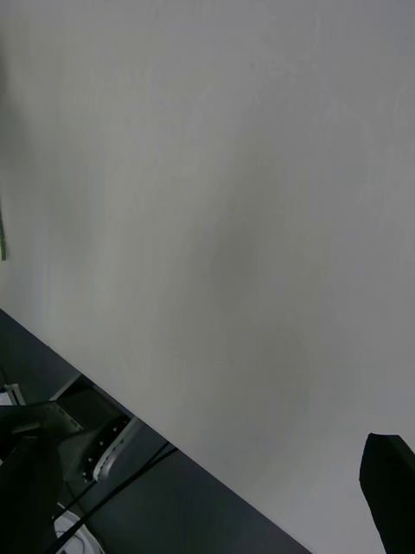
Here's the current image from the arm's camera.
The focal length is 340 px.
Question: What distance separates the spot at pixel (334, 438) from the camera?
Answer: 11.4 inches

Question: The spot at pixel (134, 368) closer than the spot at pixel (277, 376)? True or false?
Answer: false

Question: Kindly provide the distance between the spot at pixel (317, 129) and the spot at pixel (175, 372).
Answer: 10.6 inches

Question: Depth to the spot at pixel (43, 25), please.
Answer: 13.4 inches

